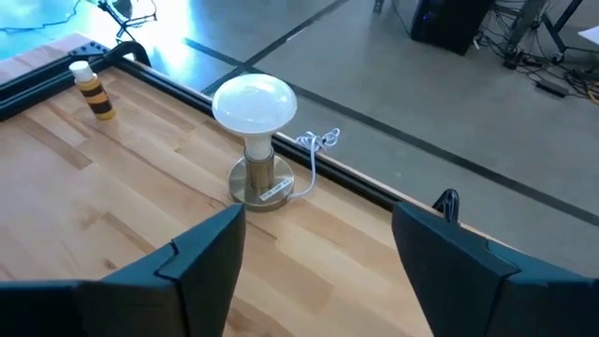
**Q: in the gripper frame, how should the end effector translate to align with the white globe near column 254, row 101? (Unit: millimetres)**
59 mm to the left, 4 mm up.

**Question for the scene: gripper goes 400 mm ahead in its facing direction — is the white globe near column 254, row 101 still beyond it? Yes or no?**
No.

